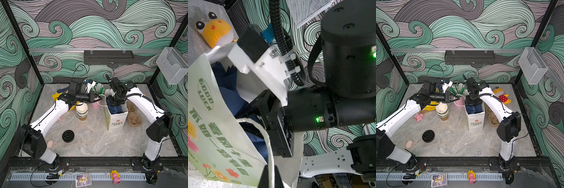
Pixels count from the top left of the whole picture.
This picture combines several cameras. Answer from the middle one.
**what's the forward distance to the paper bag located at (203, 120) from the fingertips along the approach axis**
The paper bag located at (203, 120) is 7.7 centimetres ahead.

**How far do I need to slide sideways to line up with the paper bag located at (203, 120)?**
It's 8.8 centimetres to the left.

